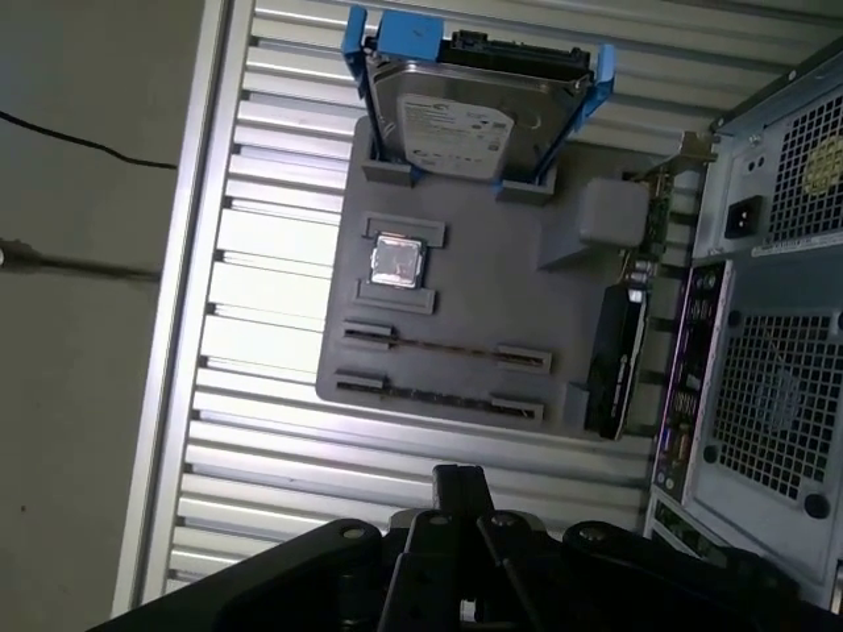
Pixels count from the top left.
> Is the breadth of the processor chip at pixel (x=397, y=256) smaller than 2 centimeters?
No.
